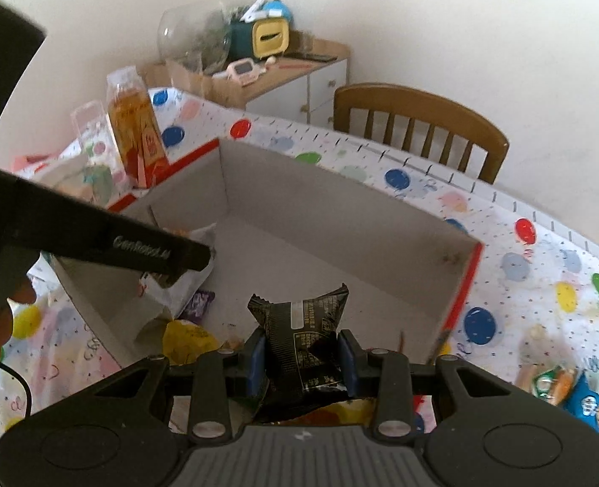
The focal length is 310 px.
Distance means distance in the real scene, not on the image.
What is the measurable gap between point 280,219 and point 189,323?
5.76 inches

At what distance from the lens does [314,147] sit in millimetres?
492

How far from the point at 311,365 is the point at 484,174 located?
27.90 inches

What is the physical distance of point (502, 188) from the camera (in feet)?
3.18

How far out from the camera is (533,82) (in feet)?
2.24

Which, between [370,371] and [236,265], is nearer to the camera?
[370,371]

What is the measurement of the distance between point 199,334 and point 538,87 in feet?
3.59

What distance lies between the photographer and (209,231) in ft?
0.94

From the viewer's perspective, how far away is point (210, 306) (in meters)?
0.29

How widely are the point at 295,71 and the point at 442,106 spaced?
1.302 feet

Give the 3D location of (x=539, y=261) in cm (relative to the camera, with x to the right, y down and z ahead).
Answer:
(31.5, 1.8, 32.6)

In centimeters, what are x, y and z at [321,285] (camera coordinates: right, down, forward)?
(2.1, 4.0, 30.4)

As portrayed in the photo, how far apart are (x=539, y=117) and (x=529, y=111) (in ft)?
0.14

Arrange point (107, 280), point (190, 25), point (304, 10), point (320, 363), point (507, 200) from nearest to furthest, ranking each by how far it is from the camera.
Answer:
point (320, 363) < point (107, 280) < point (507, 200) < point (190, 25) < point (304, 10)

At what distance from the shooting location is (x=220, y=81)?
0.60 metres

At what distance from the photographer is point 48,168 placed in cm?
29.5

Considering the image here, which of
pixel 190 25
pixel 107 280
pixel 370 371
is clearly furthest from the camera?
pixel 190 25

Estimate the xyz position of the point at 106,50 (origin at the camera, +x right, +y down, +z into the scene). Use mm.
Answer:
(-465, -476, 549)

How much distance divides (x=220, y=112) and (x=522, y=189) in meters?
1.03

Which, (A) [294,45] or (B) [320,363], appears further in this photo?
(A) [294,45]

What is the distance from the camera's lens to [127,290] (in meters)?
0.28

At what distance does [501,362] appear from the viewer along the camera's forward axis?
0.783 ft

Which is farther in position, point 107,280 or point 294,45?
point 294,45
